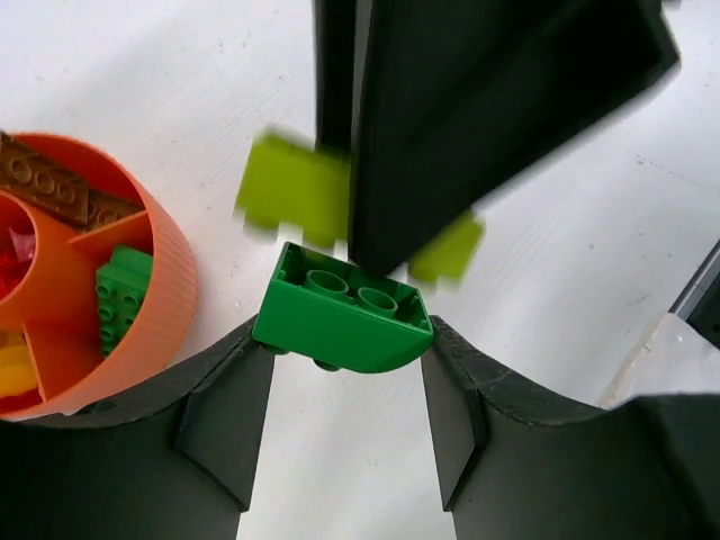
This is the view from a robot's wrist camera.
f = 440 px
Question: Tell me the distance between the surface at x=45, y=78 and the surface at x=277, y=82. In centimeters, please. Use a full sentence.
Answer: In the real scene, the surface at x=45, y=78 and the surface at x=277, y=82 are separated by 18.4 cm, point to point.

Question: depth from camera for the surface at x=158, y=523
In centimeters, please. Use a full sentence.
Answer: The surface at x=158, y=523 sits 7.1 cm from the camera.

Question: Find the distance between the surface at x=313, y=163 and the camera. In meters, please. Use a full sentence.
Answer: Relative to the camera, the surface at x=313, y=163 sits at a depth of 0.107 m.

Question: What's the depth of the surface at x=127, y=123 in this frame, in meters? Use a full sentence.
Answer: From where the picture was taken, the surface at x=127, y=123 is about 0.343 m away.

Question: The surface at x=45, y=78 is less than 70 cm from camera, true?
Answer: yes

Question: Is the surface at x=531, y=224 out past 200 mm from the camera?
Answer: yes

